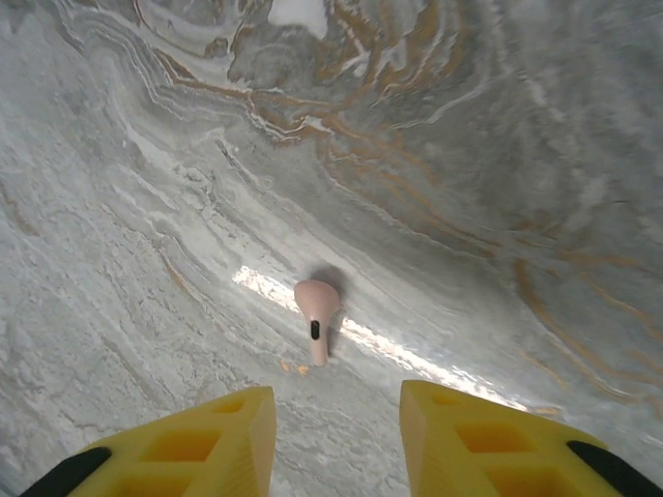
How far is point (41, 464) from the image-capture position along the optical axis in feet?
0.753

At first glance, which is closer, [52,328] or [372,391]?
[372,391]

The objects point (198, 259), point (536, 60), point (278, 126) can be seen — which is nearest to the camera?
point (536, 60)

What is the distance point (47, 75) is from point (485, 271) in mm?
193

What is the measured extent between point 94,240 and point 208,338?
0.070 meters

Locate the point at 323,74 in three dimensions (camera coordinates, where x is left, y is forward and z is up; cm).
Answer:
(0.3, 13.0, 5.7)

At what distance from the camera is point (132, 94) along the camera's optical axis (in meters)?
0.158

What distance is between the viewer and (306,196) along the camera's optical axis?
0.141 meters

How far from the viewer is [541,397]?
12.7cm

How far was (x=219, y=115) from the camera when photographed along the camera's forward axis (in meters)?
0.147

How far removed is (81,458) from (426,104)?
4.63 inches

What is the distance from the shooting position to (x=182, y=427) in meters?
0.071

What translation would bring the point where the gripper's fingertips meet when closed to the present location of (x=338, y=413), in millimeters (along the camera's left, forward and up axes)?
(-1, 60, -27)

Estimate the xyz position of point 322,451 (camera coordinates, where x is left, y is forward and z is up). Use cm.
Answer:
(0.4, 16.0, -8.1)

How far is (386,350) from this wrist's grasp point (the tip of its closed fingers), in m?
0.052

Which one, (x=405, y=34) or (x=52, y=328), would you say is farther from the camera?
(x=52, y=328)

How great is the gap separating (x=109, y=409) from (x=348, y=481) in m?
0.125

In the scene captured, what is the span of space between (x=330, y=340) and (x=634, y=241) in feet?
0.324

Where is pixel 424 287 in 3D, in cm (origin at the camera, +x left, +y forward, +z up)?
(-3.0, 13.3, -1.3)

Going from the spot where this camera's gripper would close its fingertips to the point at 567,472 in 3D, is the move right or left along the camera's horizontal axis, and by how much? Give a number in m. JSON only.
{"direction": "right", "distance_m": 0.031}

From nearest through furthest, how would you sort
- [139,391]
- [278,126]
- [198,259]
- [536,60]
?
1. [536,60]
2. [278,126]
3. [198,259]
4. [139,391]

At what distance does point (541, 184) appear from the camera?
11.5 cm

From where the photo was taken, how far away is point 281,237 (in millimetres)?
147

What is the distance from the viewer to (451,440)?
0.065 m

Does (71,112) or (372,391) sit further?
(71,112)

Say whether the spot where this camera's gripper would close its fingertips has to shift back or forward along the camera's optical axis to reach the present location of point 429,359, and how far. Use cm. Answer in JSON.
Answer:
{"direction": "forward", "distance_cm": 4.4}

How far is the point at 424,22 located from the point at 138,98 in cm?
11.1
